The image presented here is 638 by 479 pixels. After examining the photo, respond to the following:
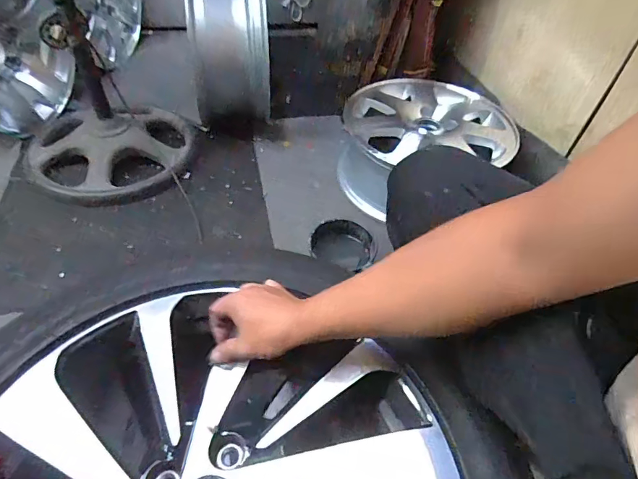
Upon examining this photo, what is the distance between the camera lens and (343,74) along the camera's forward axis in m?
1.26

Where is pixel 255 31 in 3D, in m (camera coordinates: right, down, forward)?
(-0.158, -0.519, 1.055)

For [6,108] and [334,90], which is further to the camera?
[334,90]

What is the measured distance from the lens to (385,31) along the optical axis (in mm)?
1111

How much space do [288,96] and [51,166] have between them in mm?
705

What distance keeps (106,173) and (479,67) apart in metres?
1.06

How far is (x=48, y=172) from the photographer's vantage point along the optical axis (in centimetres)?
105.7

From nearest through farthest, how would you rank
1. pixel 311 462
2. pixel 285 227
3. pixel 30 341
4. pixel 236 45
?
pixel 311 462, pixel 30 341, pixel 285 227, pixel 236 45

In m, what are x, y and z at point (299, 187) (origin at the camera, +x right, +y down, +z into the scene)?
(-0.051, -0.133, 1.086)

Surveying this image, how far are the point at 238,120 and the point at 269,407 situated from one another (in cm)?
89.9

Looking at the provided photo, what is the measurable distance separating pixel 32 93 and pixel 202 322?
1.00 meters

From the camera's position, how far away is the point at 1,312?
78.7 cm

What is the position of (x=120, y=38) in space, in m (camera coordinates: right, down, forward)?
(-0.664, -0.672, 1.416)

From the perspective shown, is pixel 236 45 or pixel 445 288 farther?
pixel 236 45

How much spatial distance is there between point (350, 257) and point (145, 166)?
0.61 metres

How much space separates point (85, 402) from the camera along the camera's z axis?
476 millimetres

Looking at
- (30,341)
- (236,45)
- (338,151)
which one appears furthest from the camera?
(338,151)

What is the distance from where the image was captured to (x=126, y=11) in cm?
139.8

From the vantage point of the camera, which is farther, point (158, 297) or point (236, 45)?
point (236, 45)

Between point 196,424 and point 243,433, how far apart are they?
5.4cm

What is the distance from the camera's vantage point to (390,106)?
105.7cm

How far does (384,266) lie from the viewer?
41.0cm

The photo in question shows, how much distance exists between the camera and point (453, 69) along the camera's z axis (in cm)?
122.1
